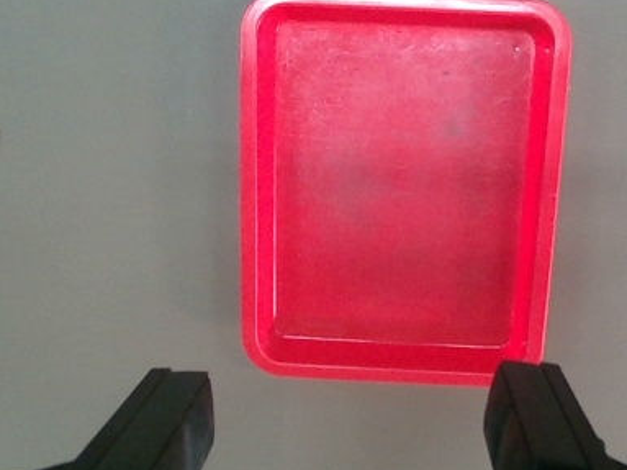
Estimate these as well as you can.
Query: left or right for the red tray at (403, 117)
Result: Right.
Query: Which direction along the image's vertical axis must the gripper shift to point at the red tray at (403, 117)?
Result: Up.
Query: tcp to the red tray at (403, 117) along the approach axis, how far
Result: 39.3 cm.
